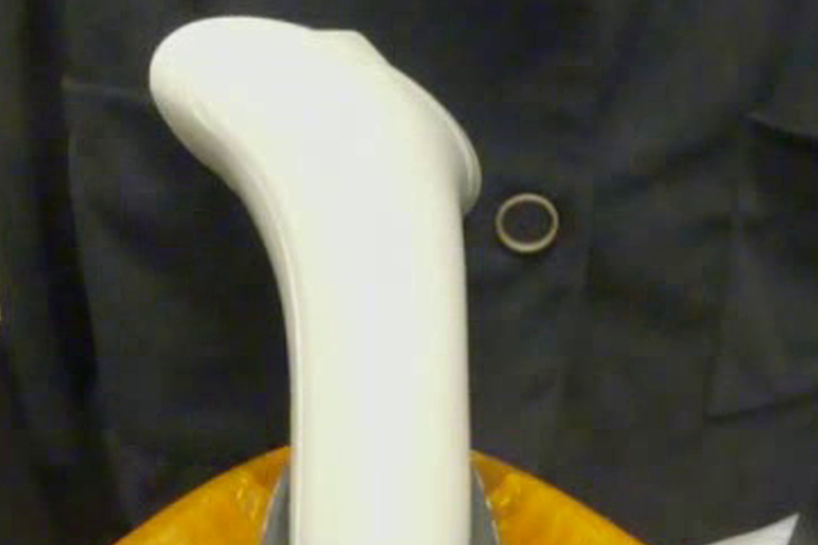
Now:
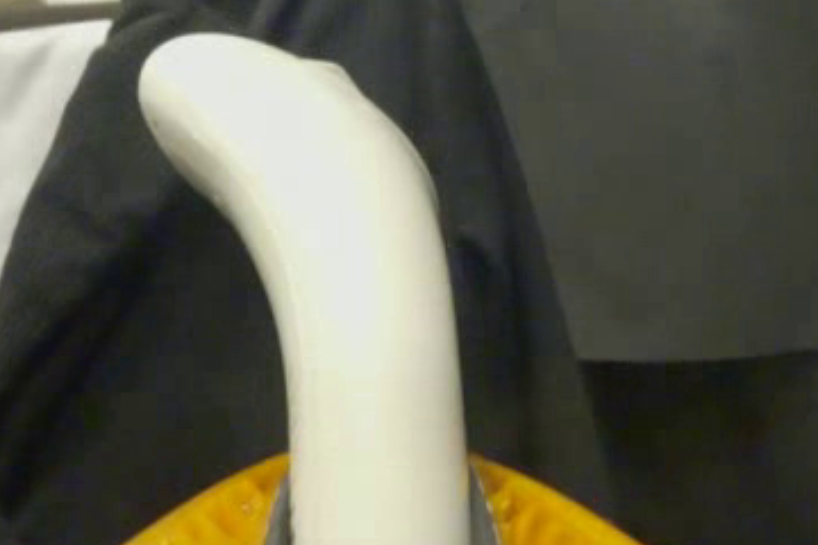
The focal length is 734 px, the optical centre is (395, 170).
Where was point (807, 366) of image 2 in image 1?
out of view
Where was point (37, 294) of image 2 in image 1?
out of view
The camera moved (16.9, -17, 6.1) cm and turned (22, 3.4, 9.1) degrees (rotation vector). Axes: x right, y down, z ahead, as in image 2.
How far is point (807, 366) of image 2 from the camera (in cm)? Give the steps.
Same point in image 1: out of view, so can't triangulate
Depth: about 42.1 cm
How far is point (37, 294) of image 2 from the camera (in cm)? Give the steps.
Same point in image 1: out of view, so can't triangulate
Depth: about 23.0 cm
